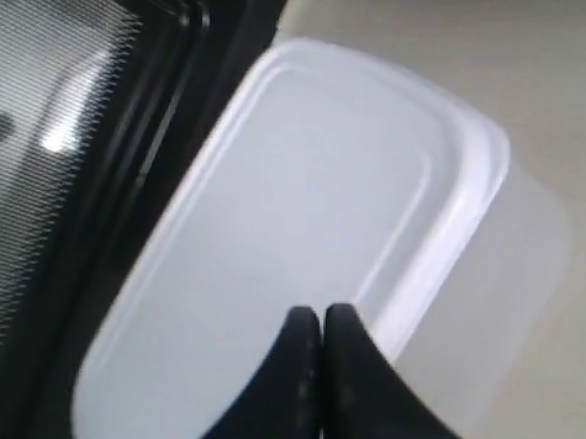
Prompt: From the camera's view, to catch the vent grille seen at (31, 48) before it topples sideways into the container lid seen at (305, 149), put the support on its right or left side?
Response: Right

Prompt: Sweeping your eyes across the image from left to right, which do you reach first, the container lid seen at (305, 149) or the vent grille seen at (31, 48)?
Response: The vent grille

